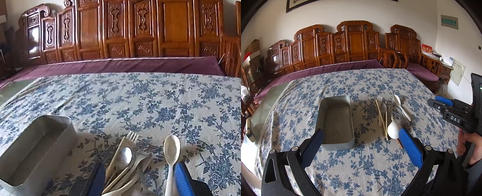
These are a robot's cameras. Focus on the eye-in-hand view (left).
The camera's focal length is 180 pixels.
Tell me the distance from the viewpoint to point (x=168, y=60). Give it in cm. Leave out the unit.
116.9
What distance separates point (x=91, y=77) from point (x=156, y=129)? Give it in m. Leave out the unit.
0.453
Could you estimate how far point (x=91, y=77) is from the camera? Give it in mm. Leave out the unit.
773
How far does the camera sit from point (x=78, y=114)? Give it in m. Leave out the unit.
0.522
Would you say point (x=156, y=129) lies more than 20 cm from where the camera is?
Yes.
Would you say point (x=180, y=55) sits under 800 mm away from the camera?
No.
